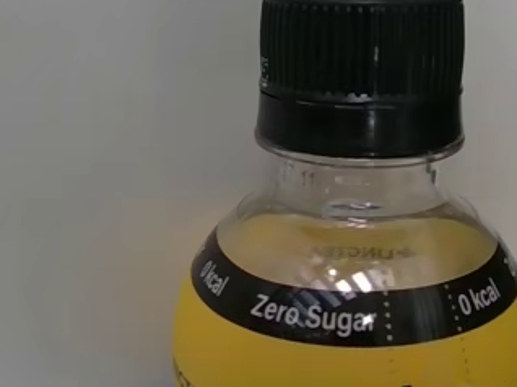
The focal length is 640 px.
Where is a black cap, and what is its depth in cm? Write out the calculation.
Position in the image: (324, 70)
Edge pixels: (261, 69), (460, 73)
Apparent size = sqrt((460 - 261)^2 + (73 - 69)^2) = 199 px
Real size ≈ 3.2 cm
Depth = focal length * real size / apparent size = 640 * 3.2 / 199 = 10.3 cm
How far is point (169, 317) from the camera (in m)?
0.133
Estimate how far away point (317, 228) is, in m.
0.104
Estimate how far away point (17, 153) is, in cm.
10.7
